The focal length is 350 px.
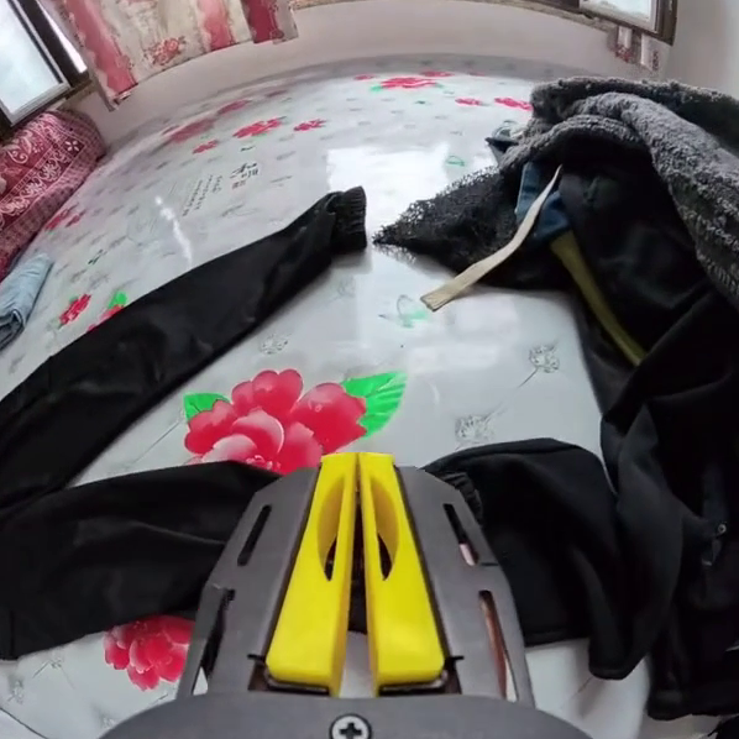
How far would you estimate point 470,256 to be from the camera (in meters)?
0.42

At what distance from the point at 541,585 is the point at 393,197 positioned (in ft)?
1.84

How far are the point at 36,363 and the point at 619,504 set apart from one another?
2.793ft

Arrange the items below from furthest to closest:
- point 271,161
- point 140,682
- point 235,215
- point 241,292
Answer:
1. point 271,161
2. point 235,215
3. point 241,292
4. point 140,682

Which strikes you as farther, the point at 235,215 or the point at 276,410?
the point at 235,215

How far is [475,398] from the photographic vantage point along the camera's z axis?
32.8 centimetres

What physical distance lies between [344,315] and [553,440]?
25.5cm

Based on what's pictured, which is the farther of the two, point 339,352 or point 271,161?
point 271,161

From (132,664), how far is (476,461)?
0.38m

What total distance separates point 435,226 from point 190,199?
548mm

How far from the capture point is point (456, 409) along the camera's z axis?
0.32m

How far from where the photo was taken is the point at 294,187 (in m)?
0.61

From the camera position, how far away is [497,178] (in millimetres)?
548

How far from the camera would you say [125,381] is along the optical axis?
39.0 centimetres

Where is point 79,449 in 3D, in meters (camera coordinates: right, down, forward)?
(-0.370, 0.078, 0.341)

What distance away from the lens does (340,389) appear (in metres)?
0.35

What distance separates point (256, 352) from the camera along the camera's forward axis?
1.275 feet

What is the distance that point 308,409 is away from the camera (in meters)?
0.34

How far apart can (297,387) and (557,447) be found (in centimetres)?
25.2

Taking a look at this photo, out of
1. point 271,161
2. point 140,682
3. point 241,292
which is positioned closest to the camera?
point 140,682

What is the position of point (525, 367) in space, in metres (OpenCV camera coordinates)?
(0.160, -0.008, 0.344)

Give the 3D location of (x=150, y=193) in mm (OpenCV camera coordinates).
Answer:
(-540, -495, 763)

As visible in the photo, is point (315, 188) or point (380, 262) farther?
point (315, 188)
